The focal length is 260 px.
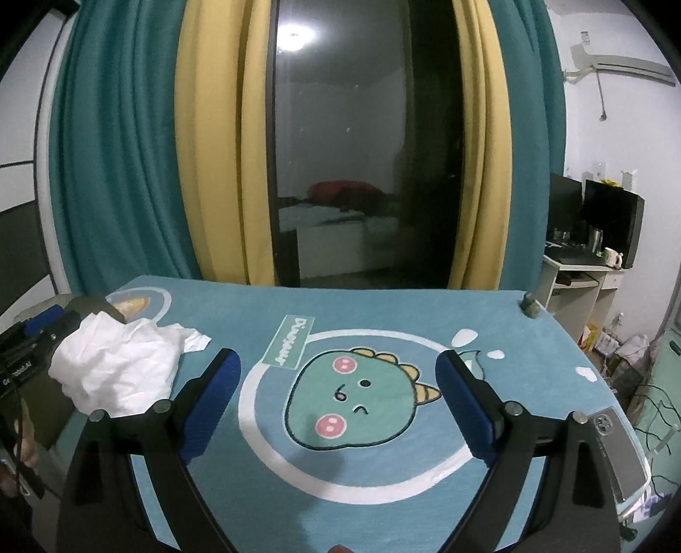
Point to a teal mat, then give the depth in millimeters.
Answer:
[383, 311], 519 millimeters

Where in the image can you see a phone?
(617, 451)

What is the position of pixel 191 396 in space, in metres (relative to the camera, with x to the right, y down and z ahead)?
(-0.050, 0.039, 0.073)

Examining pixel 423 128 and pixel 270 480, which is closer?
pixel 270 480

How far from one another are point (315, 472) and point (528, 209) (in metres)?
1.049

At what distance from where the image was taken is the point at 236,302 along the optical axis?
1.819 feet

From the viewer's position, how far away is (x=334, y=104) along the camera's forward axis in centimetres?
79.0

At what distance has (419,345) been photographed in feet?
1.357

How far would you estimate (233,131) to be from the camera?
1.730ft

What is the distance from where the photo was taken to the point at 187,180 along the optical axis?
57.6 cm

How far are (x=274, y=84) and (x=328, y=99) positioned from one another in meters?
0.213

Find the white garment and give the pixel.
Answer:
[115, 370]

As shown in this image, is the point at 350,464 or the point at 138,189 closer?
the point at 350,464

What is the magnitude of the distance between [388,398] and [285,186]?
29.05 inches

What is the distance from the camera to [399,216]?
1110 mm

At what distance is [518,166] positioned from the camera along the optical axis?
0.715 m

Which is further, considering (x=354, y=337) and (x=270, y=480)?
(x=354, y=337)

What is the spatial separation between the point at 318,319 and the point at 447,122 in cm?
94.5

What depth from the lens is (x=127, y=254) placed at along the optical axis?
619 mm

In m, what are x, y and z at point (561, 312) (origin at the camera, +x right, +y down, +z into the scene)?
(1.331, 0.175, 1.134)
